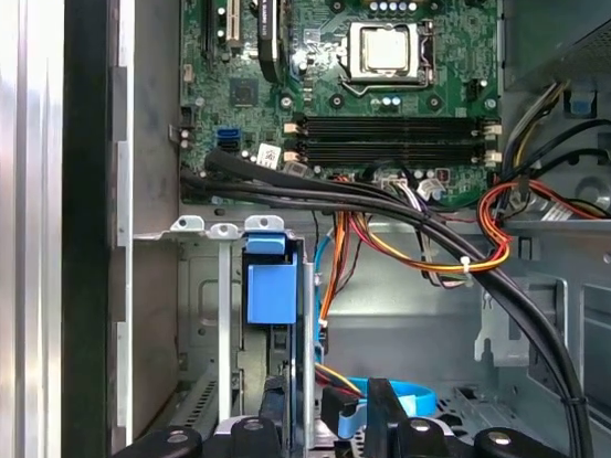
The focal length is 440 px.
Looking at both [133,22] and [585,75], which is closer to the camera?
[133,22]

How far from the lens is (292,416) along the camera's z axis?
20.1cm

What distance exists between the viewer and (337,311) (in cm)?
34.9

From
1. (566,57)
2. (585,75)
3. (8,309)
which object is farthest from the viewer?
(8,309)

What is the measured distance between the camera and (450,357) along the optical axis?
0.351 meters

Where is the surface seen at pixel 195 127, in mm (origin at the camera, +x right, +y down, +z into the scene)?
(-83, -77, 328)

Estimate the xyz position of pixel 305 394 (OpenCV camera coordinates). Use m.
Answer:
(0.000, 0.077, 0.204)

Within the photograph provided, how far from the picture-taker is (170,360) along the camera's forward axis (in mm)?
314

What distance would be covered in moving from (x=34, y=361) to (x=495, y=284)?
13.84 inches

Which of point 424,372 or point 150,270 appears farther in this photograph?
point 424,372

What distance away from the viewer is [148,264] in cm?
27.2

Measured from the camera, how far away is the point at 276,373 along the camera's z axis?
0.649ft

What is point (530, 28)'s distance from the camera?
0.991 ft

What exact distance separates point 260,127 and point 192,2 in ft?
0.360

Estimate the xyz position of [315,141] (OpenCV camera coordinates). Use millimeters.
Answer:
(7, -66, 327)

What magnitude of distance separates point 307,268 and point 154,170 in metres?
0.130

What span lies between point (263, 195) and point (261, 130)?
0.088m

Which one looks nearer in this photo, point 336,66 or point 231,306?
point 231,306

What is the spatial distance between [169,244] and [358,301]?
0.152 metres

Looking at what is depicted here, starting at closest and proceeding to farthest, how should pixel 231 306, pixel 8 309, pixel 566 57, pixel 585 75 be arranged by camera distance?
pixel 231 306, pixel 566 57, pixel 585 75, pixel 8 309

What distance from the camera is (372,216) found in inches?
13.70

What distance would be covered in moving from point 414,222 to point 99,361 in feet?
0.620

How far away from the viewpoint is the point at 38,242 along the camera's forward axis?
349 mm
